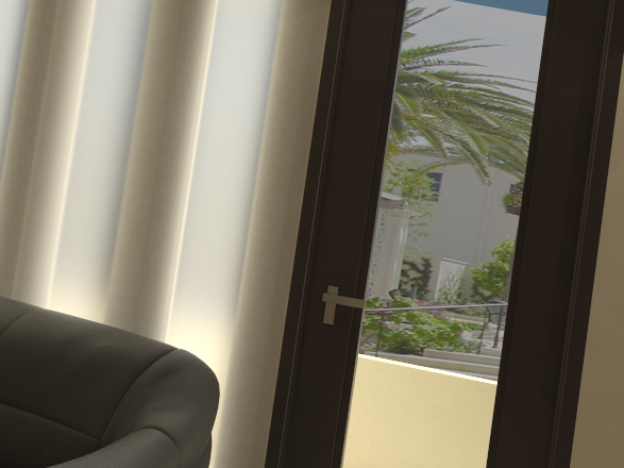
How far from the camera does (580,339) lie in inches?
116

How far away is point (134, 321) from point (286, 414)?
67 cm

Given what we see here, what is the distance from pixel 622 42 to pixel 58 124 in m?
2.10

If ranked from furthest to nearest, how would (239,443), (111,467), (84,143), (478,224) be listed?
(84,143)
(239,443)
(478,224)
(111,467)

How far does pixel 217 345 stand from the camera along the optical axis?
3389 mm

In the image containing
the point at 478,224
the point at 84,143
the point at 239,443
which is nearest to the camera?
the point at 478,224

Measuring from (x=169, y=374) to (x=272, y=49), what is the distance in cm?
118

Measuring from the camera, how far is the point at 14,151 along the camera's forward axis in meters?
3.73

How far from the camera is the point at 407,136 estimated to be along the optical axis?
10.6 ft

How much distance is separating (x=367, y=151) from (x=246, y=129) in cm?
45

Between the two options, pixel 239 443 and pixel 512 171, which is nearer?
pixel 512 171

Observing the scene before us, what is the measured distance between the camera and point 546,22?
3054mm

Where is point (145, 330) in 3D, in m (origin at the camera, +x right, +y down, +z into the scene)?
(-0.61, 0.35, 3.49)

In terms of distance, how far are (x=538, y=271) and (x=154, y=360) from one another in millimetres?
1295

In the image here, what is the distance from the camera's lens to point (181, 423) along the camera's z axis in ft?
9.72

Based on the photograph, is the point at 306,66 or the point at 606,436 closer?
the point at 606,436

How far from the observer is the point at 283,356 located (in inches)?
131

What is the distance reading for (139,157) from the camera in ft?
11.6

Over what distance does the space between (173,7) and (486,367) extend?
1724 millimetres

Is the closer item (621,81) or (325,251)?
(621,81)

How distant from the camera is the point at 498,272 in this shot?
3.11 m

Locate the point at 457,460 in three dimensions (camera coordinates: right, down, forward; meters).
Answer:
(0.48, 0.74, 3.14)

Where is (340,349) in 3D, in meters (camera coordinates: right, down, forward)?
(0.10, 0.39, 3.27)
